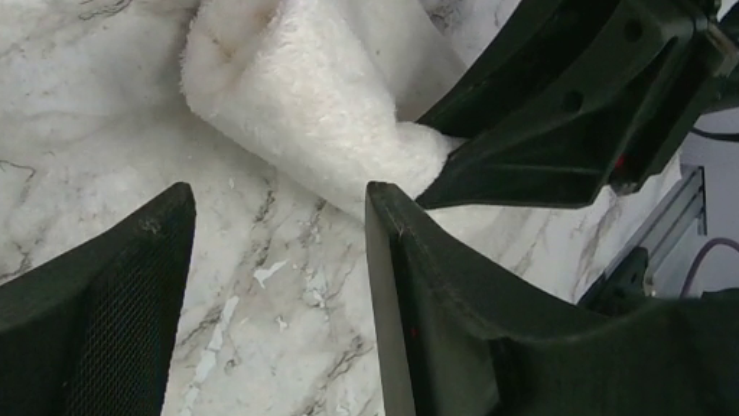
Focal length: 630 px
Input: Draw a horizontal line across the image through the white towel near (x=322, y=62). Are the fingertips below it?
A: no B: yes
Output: B
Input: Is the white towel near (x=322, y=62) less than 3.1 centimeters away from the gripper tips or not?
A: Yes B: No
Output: B
